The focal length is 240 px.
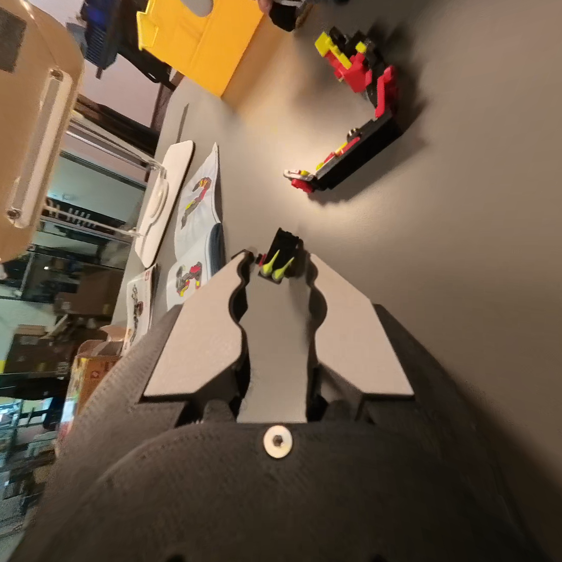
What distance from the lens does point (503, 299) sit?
88 mm

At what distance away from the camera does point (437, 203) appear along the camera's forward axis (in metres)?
0.111

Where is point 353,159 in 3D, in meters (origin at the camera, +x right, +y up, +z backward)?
(0.043, 0.072, -0.139)

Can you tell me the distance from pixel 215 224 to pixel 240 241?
0.045 m

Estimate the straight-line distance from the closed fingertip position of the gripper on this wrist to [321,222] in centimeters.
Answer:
3.7

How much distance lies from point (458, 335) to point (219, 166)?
29.9 cm

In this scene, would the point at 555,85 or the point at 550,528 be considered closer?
the point at 550,528

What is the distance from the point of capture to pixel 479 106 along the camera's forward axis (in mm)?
107

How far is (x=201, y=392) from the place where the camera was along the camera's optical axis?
64 millimetres

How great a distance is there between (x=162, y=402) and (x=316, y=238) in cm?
12.7

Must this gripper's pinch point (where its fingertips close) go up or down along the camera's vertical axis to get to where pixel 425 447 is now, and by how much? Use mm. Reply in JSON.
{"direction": "down", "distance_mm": 53}

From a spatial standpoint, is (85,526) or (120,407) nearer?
(85,526)

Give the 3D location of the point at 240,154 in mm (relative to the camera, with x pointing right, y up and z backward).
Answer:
(-45, 141, -262)

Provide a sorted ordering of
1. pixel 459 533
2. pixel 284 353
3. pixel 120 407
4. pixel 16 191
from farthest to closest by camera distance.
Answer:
1. pixel 16 191
2. pixel 284 353
3. pixel 120 407
4. pixel 459 533

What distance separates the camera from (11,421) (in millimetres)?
3663

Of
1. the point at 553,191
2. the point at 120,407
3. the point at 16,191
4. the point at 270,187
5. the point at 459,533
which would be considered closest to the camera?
the point at 459,533

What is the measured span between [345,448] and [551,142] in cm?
12.9

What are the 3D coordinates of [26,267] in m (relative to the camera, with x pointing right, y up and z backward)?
(-4.761, 0.260, -4.411)

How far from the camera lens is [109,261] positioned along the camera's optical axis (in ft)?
15.394

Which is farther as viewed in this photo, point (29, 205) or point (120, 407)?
point (29, 205)

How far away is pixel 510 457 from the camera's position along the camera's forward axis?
0.078 metres

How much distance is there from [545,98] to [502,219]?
4.9 centimetres

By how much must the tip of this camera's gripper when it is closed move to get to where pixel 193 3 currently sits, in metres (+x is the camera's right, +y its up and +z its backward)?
(-0.076, 0.225, -0.052)

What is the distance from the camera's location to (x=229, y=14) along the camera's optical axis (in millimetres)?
277

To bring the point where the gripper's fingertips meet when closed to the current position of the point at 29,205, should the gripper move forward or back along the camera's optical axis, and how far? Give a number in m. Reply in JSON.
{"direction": "forward", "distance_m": 0.159}

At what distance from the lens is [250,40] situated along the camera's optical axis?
0.309 meters

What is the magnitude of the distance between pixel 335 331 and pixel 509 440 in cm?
6.8
